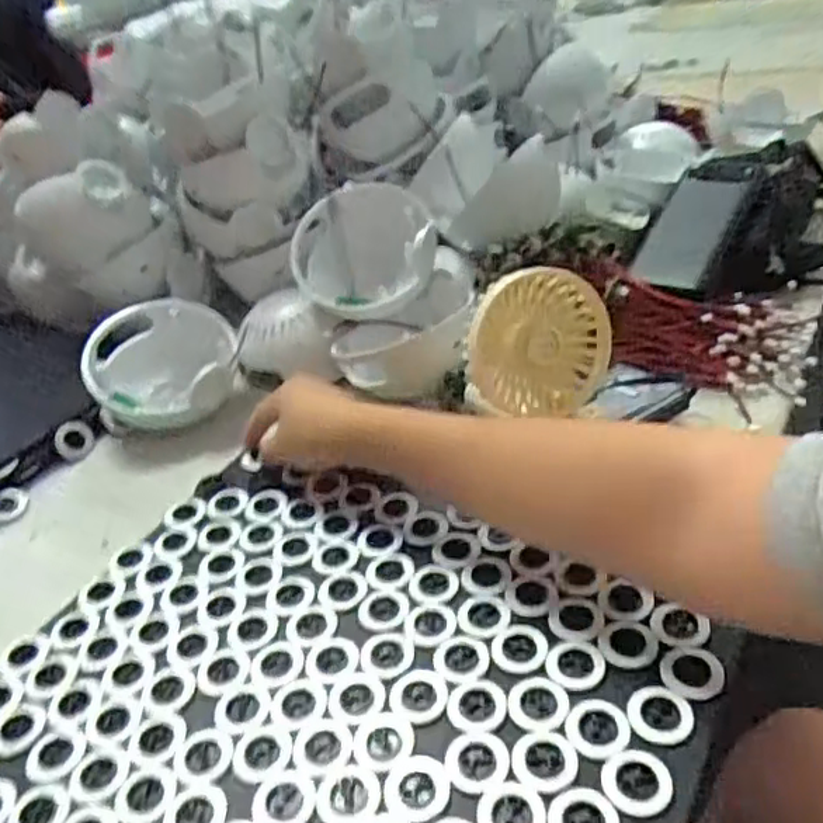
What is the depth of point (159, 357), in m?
0.589
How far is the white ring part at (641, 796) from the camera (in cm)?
33.7
